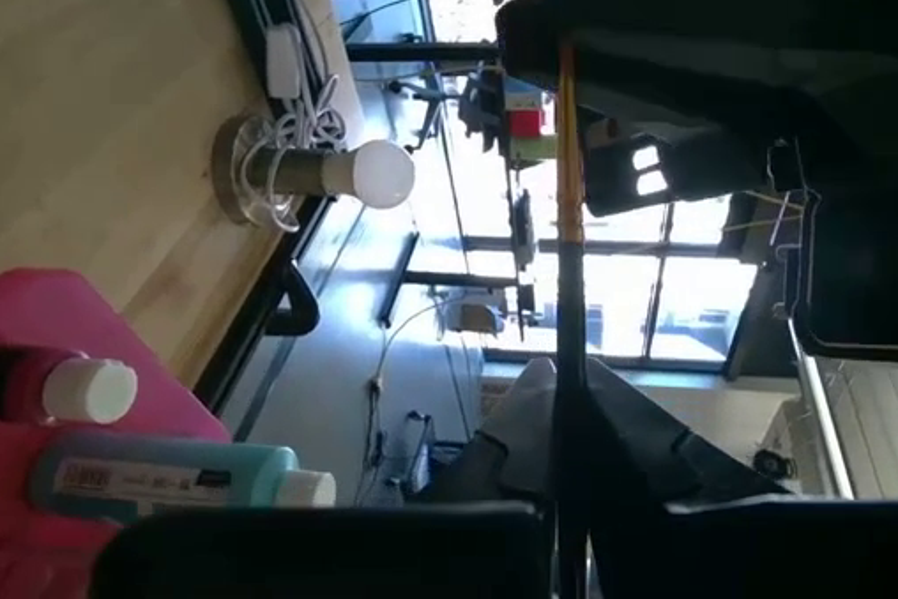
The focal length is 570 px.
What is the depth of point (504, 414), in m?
0.079
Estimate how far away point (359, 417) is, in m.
2.909
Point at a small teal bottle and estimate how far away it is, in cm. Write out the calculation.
Position in the image: (114, 476)
Edge pixels: (32, 468), (334, 497)
Size in pixels = sqrt((334 - 32)**2 + (497 - 468)**2) = 303 px
Actual size ~ 16.7 cm
Distance from the camera = focal length * actual size / size in pixels = 570 * 16.7 / 303 = 31.4 cm
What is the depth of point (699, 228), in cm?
449.6
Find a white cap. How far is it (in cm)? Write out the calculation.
Position in the image: (91, 384)
Edge pixels: (90, 359), (90, 421)
Size in pixels = 421 - 359 = 62 px
Actual size ~ 2.6 cm
Distance from the camera = focal length * actual size / size in pixels = 570 * 2.6 / 62 = 23.9 cm
